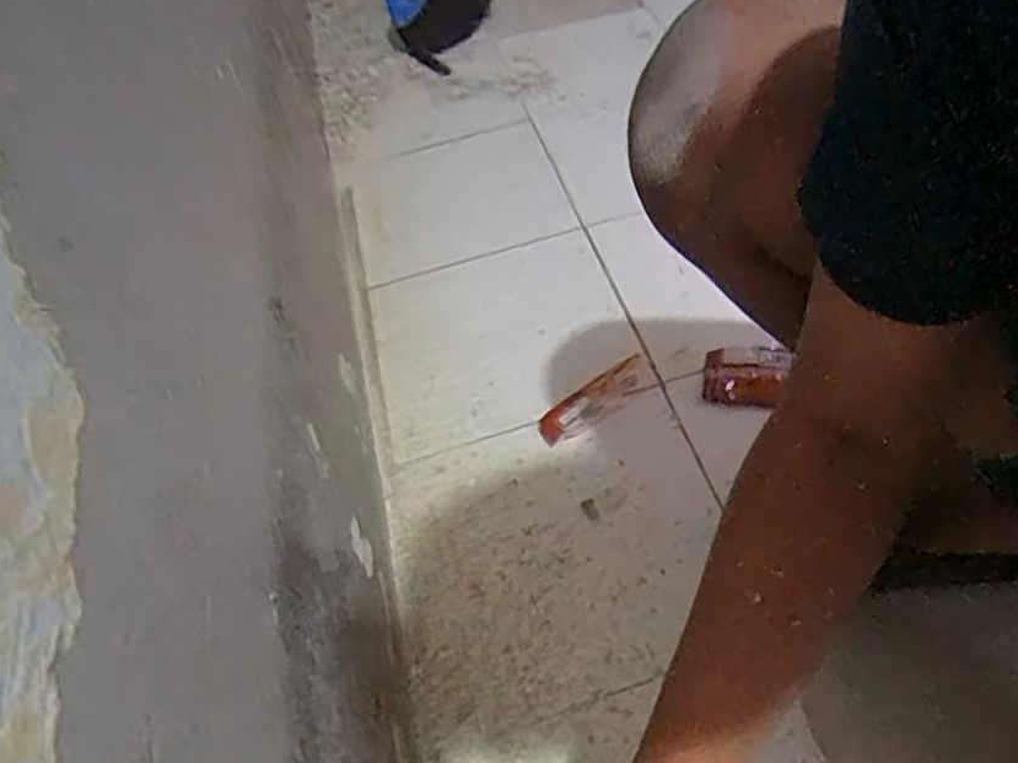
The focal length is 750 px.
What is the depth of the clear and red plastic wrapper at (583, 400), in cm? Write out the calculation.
Endpoints: (540, 436), (642, 360)
Actual size ~ 13.5 cm
Size in pixels = sqrt((642 - 540)**2 + (436 - 360)**2) = 127 px
Distance = focal length * actual size / size in pixels = 750 * 13.5 / 127 = 79.7 cm
